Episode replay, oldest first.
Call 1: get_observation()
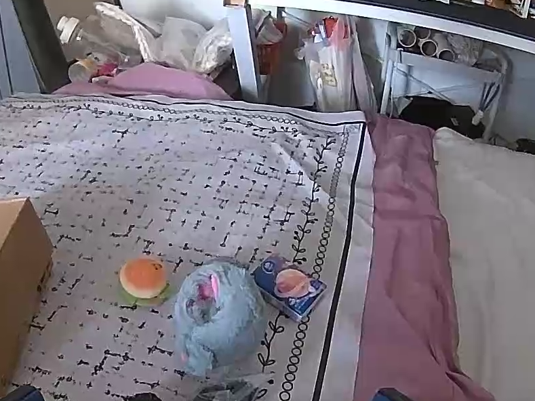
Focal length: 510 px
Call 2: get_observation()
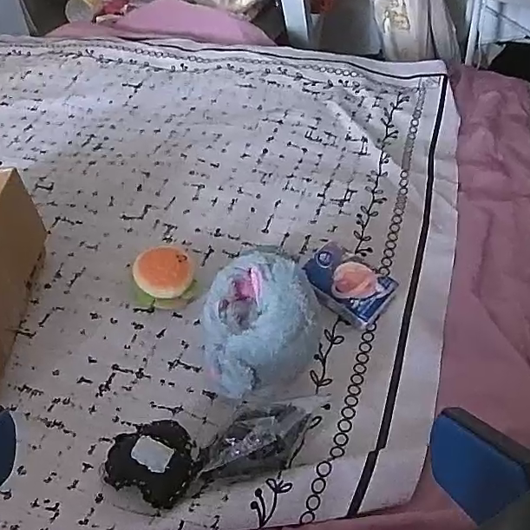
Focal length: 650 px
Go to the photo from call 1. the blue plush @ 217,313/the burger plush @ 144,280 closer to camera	The blue plush.
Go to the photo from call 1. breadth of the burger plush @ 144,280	4.8 cm.
